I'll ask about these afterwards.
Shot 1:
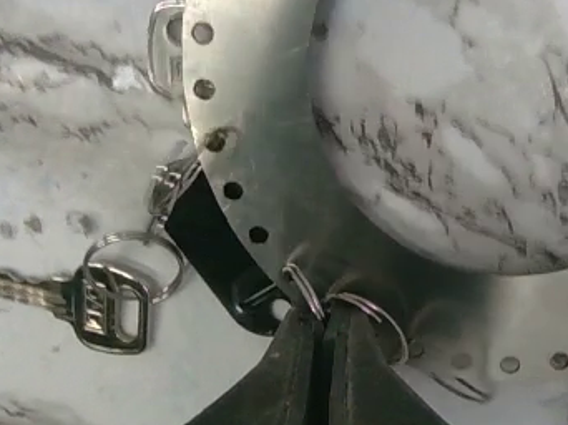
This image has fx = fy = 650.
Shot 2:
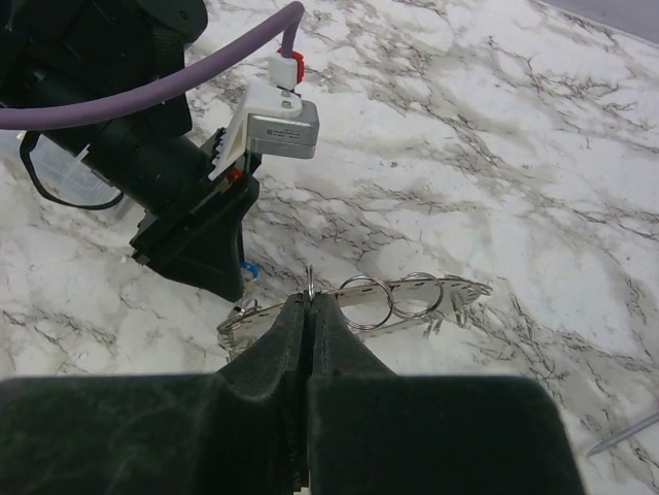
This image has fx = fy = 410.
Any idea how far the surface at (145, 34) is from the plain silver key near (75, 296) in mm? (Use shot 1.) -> About 68 mm apart.
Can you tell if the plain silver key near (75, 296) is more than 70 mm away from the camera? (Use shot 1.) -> yes
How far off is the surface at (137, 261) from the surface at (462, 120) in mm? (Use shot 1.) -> Close to 85 mm.
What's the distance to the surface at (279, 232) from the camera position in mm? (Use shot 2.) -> It's about 399 mm away.
